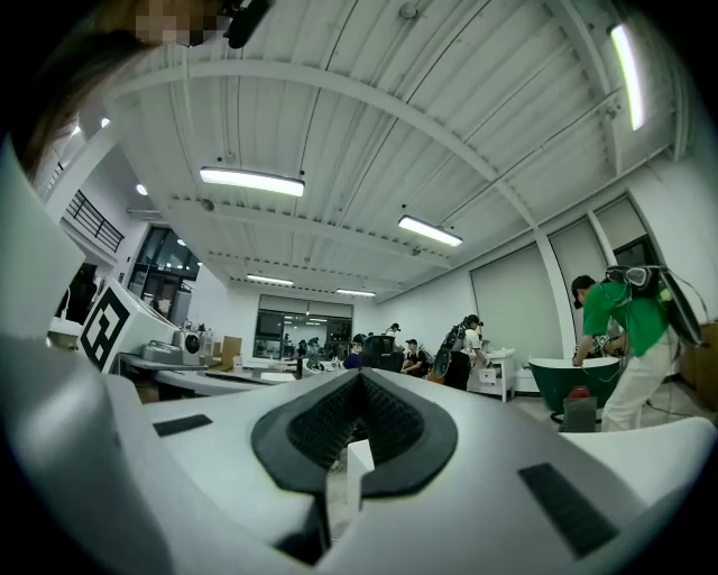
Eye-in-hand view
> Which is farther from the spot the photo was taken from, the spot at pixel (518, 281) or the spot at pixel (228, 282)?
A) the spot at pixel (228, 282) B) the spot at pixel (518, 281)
A
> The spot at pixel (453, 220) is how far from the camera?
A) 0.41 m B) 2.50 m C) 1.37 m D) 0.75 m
B
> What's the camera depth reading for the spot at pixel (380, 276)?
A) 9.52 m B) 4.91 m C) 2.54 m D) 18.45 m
B
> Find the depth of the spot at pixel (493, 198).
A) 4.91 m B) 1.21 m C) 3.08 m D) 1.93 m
D
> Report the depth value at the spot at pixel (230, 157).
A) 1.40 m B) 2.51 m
A
